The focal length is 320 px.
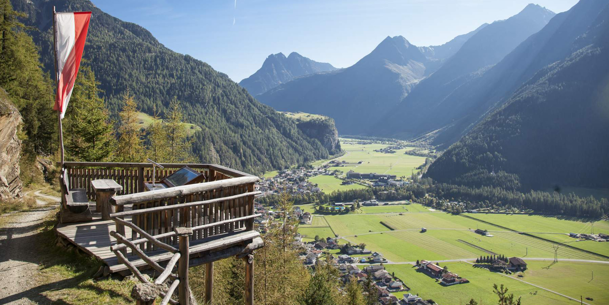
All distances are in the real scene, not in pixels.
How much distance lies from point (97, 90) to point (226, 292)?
21.9 meters

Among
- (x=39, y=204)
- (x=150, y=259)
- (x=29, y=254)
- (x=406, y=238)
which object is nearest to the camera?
(x=150, y=259)

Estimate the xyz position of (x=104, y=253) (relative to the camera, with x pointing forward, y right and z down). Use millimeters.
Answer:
(7008, -4437, 2225)

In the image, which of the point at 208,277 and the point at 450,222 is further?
the point at 450,222

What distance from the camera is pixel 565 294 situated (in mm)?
45875

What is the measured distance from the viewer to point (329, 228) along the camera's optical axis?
2702 inches

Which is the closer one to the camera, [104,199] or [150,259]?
[150,259]

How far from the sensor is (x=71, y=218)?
9.32 metres

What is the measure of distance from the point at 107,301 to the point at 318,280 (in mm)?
14129

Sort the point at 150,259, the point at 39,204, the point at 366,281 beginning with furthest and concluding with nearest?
the point at 366,281, the point at 39,204, the point at 150,259

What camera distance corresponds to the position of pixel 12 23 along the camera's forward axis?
960 inches

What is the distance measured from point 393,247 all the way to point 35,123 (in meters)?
56.0

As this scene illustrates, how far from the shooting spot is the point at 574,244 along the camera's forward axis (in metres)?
66.6

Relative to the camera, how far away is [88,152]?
785 inches

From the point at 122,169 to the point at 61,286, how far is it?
324 inches

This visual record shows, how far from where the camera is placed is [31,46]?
31938 mm

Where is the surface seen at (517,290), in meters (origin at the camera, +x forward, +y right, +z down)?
(46.44, 31.26, 20.19)

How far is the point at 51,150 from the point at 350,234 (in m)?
51.8

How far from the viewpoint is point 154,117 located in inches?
1190

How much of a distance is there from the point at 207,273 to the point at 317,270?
43.3 feet

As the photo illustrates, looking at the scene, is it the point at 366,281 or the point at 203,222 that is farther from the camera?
the point at 366,281

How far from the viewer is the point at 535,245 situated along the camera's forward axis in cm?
6450

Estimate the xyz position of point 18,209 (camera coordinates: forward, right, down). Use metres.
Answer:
(14.10, -12.75, 2.55)
